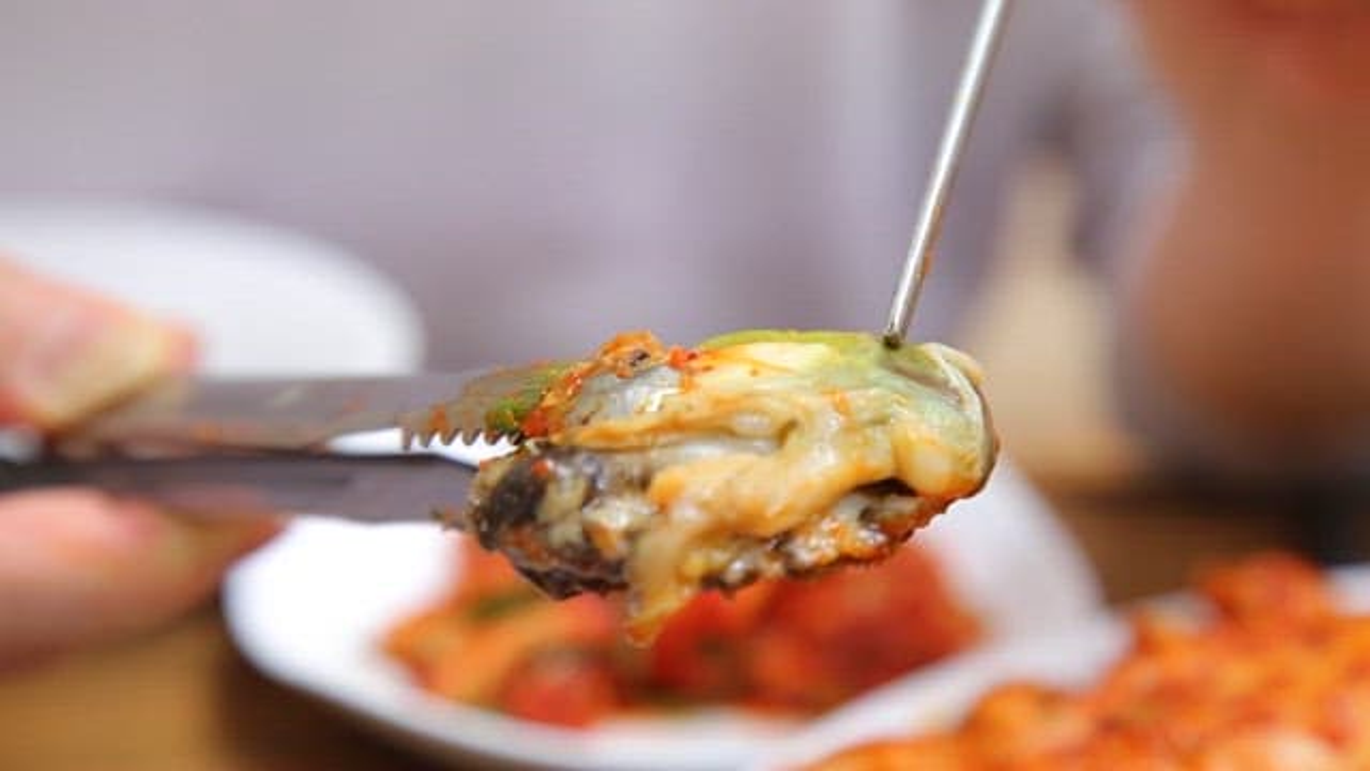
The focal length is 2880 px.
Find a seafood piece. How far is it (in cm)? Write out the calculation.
Location: (728, 461)
Edges: (459, 521), (990, 422)
Size in pixels = √((990 - 459)² + (521 - 422)²) = 540 px
Physical size ≈ 7.5 cm
Distance from the camera = focal length · physical size / size in pixels = 2880 · 7.5 / 540 = 40.0 cm
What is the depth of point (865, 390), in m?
0.406
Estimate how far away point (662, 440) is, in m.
0.403
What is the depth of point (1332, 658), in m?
0.584
